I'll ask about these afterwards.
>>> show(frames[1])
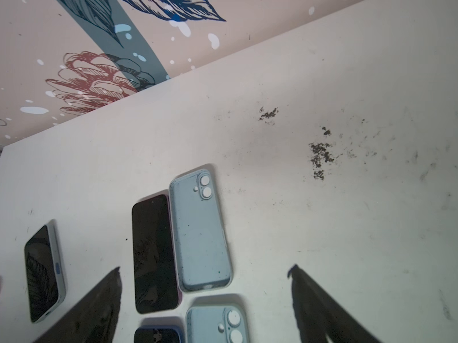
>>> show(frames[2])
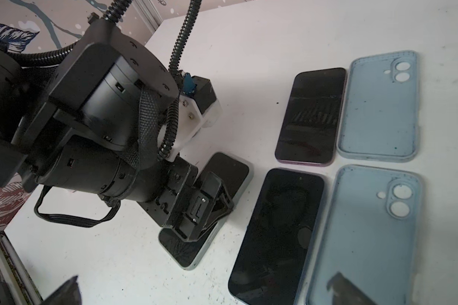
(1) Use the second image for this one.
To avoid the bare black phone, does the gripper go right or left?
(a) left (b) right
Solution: a
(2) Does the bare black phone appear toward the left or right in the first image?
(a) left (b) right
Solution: a
